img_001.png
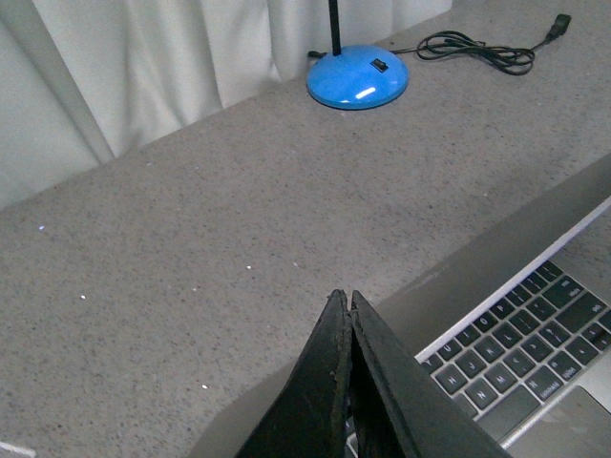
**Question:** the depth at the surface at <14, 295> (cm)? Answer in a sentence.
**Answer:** From the lens, the surface at <14, 295> is about 38.1 centimetres away.

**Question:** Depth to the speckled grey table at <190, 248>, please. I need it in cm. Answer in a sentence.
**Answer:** The photo places the speckled grey table at <190, 248> at a depth of 39.3 centimetres.

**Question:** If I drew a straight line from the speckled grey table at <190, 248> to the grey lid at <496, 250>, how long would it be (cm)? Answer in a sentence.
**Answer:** In the real scene, the speckled grey table at <190, 248> and the grey lid at <496, 250> are separated by 29.6 centimetres, point to point.

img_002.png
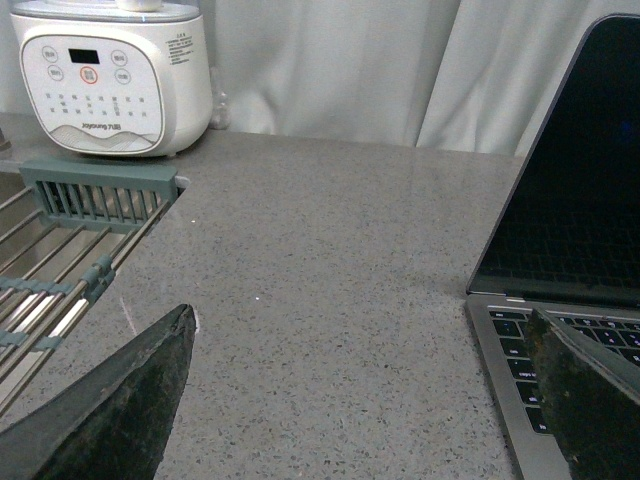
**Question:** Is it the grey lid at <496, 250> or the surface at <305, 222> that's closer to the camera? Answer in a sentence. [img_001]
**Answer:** Comparing the grey lid at <496, 250> and the surface at <305, 222>, the smaller distance from the camera belongs to the grey lid at <496, 250>.

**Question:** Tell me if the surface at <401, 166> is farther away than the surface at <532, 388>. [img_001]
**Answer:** Yes

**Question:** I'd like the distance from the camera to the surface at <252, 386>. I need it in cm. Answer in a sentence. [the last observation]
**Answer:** From the look of it, the surface at <252, 386> is 26.0 centimetres from the camera.

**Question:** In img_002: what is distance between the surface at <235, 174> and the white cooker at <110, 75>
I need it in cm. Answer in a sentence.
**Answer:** The direct distance between the surface at <235, 174> and the white cooker at <110, 75> works out to 18.0 centimetres.

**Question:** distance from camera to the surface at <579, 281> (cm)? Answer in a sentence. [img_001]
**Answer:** The distance between the lens and the surface at <579, 281> is 31.5 centimetres.

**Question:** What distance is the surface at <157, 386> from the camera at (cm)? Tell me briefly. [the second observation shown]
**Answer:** The camera depth at the surface at <157, 386> is 8.0 centimetres.

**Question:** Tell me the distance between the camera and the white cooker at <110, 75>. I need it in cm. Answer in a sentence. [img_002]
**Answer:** Looking through the camera, the white cooker at <110, 75> is about 45.3 centimetres away.

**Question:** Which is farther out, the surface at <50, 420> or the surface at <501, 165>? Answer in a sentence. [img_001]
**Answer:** Of the pair the surface at <50, 420> and the surface at <501, 165>, the one farther out is the surface at <501, 165>.

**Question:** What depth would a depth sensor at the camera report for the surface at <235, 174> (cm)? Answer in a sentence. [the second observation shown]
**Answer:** The distance between the lens and the surface at <235, 174> is 53.1 centimetres.

